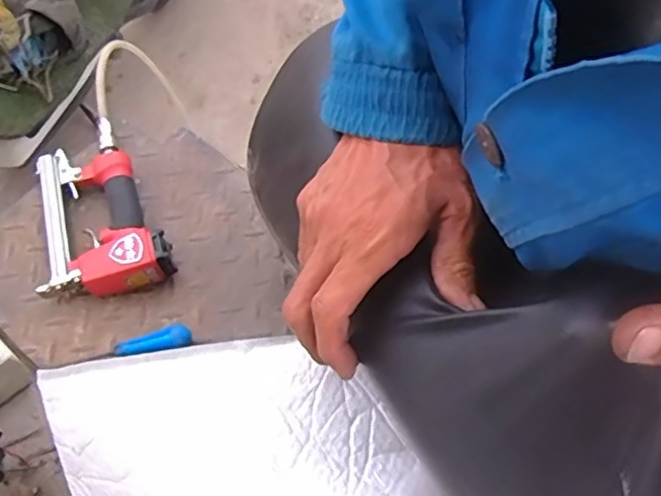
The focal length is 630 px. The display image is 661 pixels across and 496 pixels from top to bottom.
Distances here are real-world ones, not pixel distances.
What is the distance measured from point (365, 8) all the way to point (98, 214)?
1.629 feet

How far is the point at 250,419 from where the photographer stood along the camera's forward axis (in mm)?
606

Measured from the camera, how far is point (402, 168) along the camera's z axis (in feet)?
1.112

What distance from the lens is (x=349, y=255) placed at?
331 mm

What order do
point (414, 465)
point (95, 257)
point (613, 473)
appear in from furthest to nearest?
1. point (95, 257)
2. point (414, 465)
3. point (613, 473)

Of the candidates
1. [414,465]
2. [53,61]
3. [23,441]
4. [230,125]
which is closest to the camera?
[414,465]

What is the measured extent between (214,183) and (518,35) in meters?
0.590

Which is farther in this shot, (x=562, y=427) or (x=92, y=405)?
(x=92, y=405)

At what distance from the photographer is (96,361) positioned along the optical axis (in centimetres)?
63.9

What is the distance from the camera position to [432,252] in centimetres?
33.5

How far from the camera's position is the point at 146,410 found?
614mm

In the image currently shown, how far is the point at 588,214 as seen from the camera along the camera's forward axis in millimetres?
217

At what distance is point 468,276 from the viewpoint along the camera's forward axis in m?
0.335

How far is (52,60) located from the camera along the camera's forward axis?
5.087 feet

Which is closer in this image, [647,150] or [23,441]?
[647,150]

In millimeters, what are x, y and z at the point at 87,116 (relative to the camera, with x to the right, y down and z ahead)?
(-697, -376, 1789)

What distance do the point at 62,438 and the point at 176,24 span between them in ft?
5.896

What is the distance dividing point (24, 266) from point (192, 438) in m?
0.289

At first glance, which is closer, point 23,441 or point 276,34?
point 23,441

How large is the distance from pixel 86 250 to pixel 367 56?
469mm

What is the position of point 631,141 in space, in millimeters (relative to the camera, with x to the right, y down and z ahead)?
(93, -33, 197)

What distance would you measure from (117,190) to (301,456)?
0.360 meters

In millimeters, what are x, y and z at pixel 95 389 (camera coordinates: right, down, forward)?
(-235, 141, 623)
